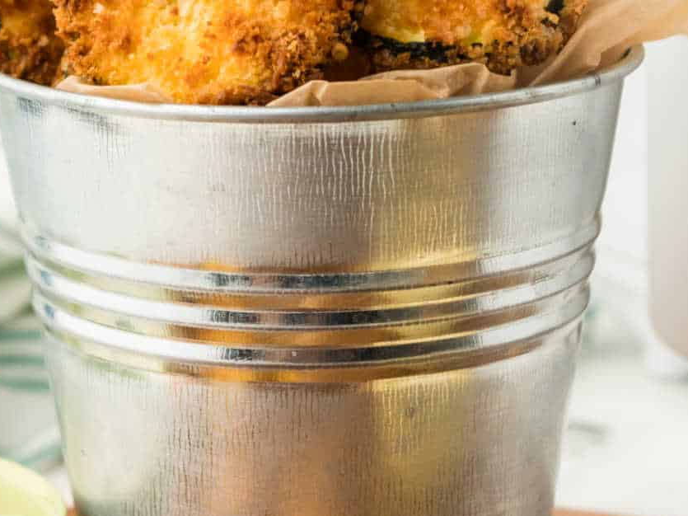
> I want to know how far the bucket rim is from the camera.
(A) 218.4cm
(B) 100.0cm
(C) 45.8cm
(D) 476.7cm
C
> depth of the point at (471, 145)
(A) 80.5cm
(B) 47.0cm
(C) 27.5cm
(D) 16.0cm
B
> What's the camera depth reading for the metal bucket?
(A) 86.8cm
(B) 48.0cm
B
> What's the distance from my viewpoint to the point at (212, 345)?
(A) 48.2cm
(B) 31.7cm
A
> quick q: the point at (67, 174) under 90cm from the cam?
(A) Yes
(B) No
A
> The point at (671, 236) — depth?
(A) 37.6cm
(B) 95.0cm
(C) 59.8cm
C
> Measure how far the metal bucket at (318, 372) and the bucket rim at (303, 110) are from each other.
(A) 8.1cm
(B) 5.2cm
B
